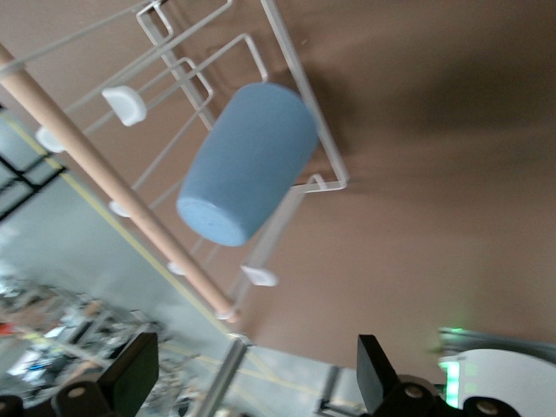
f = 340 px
(1) The small light-blue plastic tumbler @ (247, 164) — how much sideways and how much up or down to line up, in millimetres? Tell me briefly.
Solution: The offset is 11 millimetres to the left and 88 millimetres up.
(2) The pale wooden dowel @ (113, 183) is the target. How far do I shift sideways and vertically to align, in millimetres? Tell me briefly.
Solution: I'd say 95 millimetres to the left and 76 millimetres up.
(3) If we only count the gripper's forward direction, how far is the small light-blue plastic tumbler @ (247, 164) from the fingertips, in millimetres? Tell me briefly.
Solution: 59 millimetres in the pointing direction.
